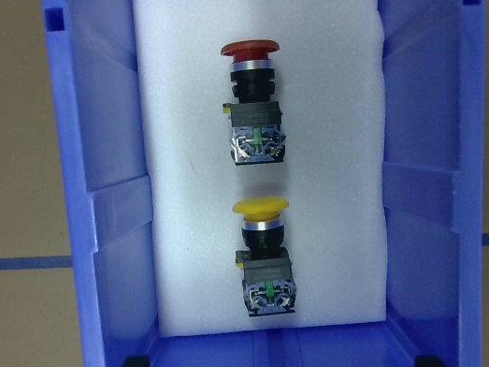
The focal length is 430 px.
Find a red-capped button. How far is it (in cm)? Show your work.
Pixel: (251, 50)
Opposite edges: (221, 53), (278, 47)
Size in pixels = √((278 − 221)² + (53 − 47)²) = 57 px
Physical size ≈ 3.7 cm
Distance = focal length × physical size ÷ size in pixels = 430 × 3.7 ÷ 57 = 27.9 cm
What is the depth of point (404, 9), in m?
0.26
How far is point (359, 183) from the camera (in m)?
0.32
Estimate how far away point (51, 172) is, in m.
0.34
